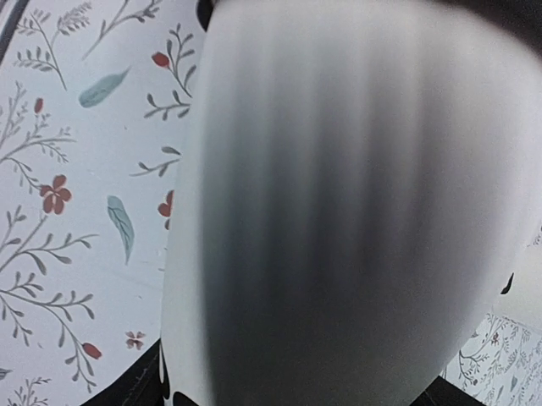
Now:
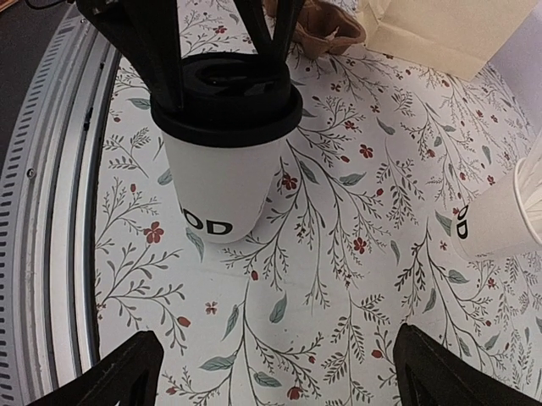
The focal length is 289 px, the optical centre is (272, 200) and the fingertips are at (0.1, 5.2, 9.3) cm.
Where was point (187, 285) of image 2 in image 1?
[100, 298]
